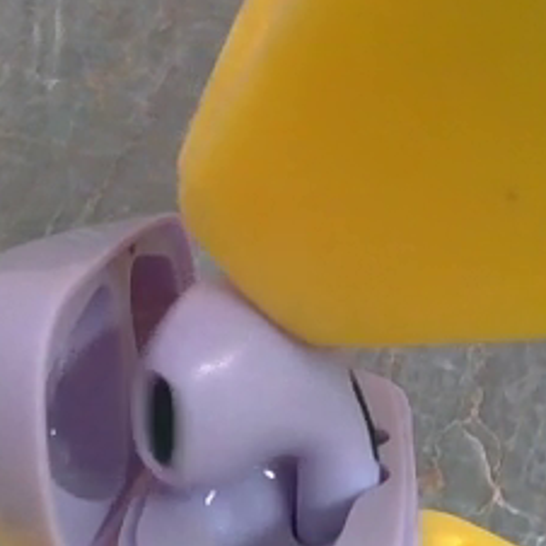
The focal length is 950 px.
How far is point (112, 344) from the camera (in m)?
0.071
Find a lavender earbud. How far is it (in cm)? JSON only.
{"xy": [233, 397], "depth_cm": 6.3}
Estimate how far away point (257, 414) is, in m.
0.064
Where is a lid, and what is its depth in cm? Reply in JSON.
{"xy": [30, 344], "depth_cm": 5.9}
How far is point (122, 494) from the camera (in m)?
0.068
